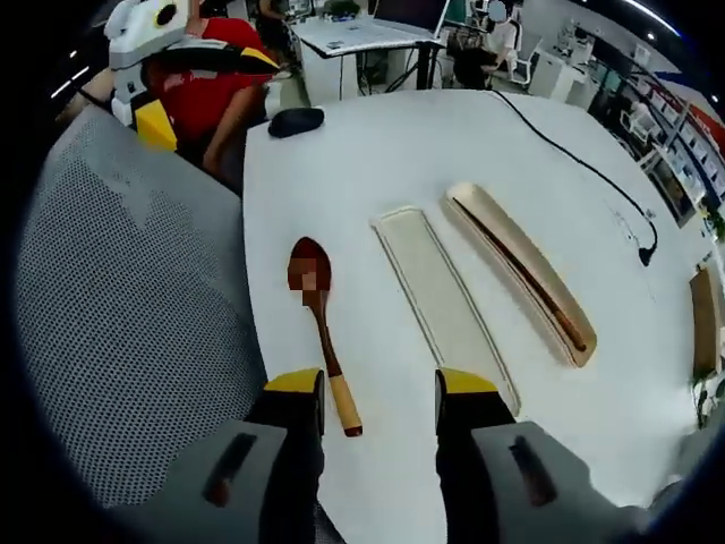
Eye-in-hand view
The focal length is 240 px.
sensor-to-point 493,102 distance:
42 cm.
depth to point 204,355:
16 cm.
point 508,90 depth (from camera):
209 cm.
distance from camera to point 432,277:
23 cm.
